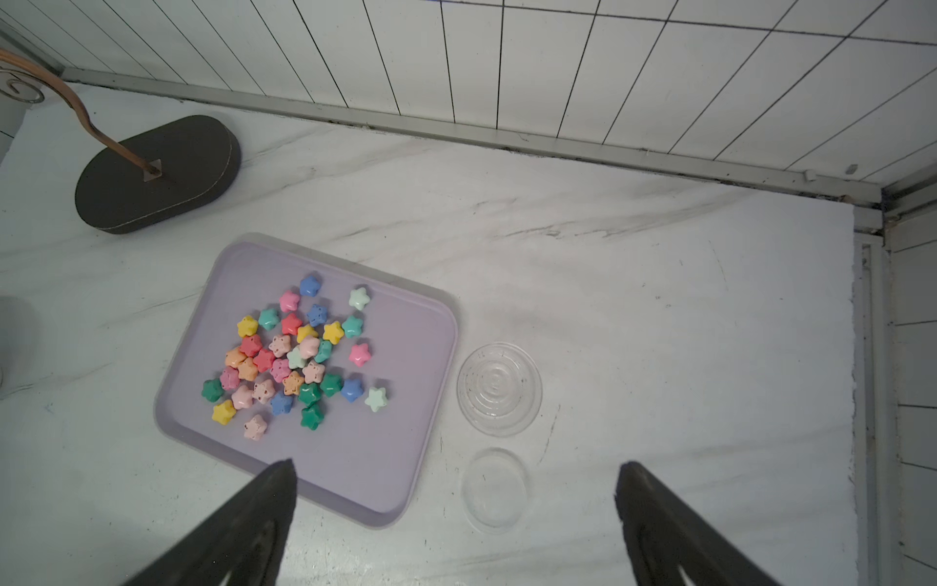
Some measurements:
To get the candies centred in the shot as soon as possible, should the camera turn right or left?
left

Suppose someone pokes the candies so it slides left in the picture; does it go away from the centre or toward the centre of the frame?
away from the centre

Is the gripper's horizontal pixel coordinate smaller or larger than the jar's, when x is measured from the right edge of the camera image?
larger

